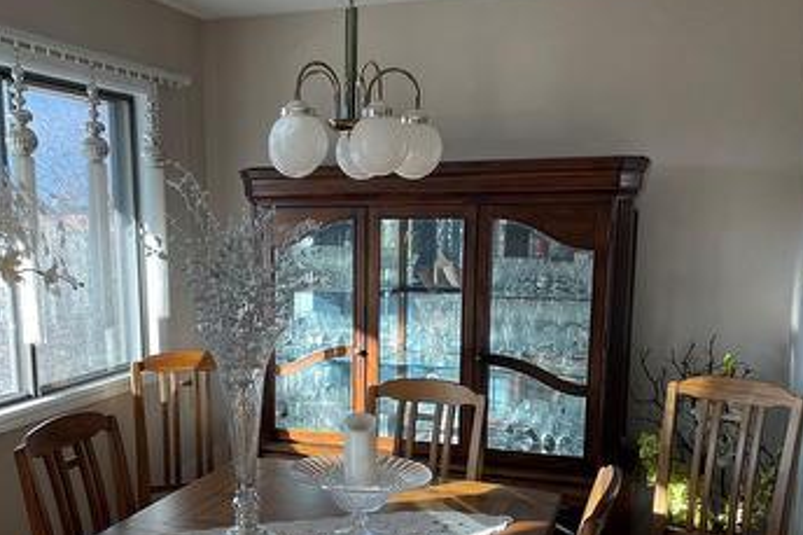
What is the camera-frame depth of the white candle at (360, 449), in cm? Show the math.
Edge pixels: (359, 412), (359, 485)
Real size across the line of sight ≈ 16.6 cm
Size in pixels = 485 − 412 = 73 px
Focal length ≈ 860 px
Distance = focal length × real size ÷ size in pixels = 860 × 16.6 ÷ 73 = 195.6 cm
